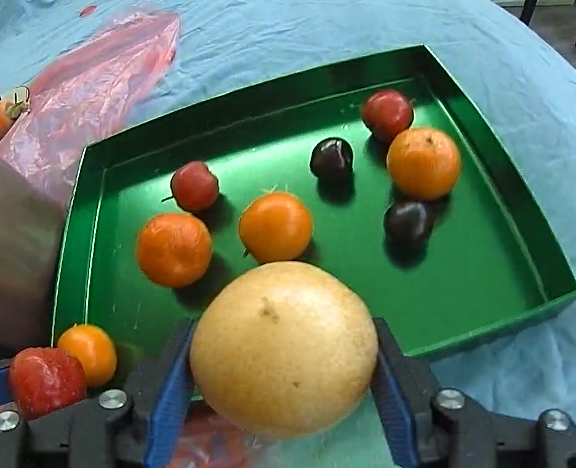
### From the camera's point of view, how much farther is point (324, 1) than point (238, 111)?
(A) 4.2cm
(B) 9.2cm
B

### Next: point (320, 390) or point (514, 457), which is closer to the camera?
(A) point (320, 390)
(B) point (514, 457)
B

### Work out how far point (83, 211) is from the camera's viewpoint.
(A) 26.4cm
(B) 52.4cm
A

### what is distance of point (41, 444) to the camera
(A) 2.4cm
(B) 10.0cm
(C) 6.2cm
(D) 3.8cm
C

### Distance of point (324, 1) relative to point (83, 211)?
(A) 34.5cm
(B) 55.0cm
A

